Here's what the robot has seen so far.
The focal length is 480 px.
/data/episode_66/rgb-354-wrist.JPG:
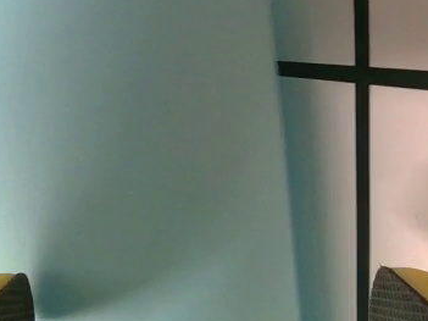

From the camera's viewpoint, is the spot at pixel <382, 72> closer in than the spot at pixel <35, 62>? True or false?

False.

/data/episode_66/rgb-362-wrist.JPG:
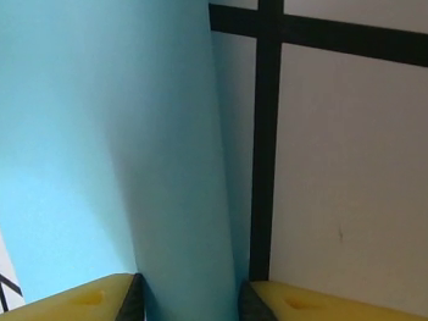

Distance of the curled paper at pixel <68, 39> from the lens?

Roughly 8.1 cm.

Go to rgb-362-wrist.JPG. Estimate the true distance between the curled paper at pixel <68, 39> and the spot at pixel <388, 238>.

Approximately 5.9 cm.

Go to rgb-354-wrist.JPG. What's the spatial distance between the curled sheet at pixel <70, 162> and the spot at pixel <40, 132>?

Best guess: 0.7 cm.

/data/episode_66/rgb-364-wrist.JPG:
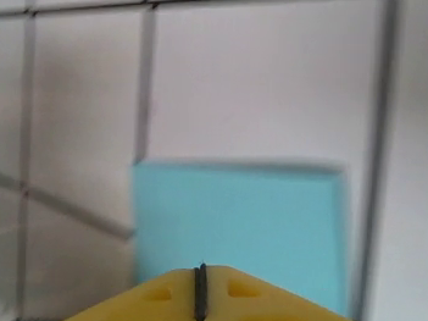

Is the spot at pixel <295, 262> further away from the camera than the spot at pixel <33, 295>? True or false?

False.

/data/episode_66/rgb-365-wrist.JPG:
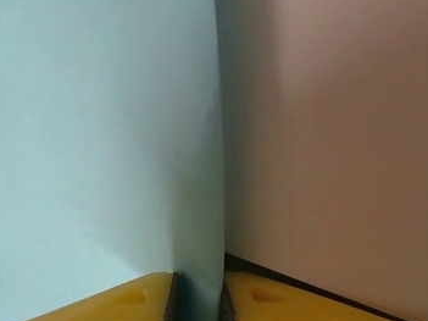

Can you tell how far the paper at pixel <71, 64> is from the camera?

8.5 cm, roughly.

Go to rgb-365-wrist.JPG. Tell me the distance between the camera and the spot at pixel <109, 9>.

7.6 cm.

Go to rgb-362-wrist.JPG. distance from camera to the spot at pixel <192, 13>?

I'd estimate 6.4 cm.

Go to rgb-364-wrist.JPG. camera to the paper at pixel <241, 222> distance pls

Estimated at 17.1 cm.

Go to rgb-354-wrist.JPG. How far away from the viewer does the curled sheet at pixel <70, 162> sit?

I'd say 8.3 cm.

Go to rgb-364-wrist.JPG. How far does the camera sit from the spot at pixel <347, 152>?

The spot at pixel <347, 152> sits about 14.3 cm away.

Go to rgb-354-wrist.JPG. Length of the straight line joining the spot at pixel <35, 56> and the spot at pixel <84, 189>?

Just about 2.5 cm.

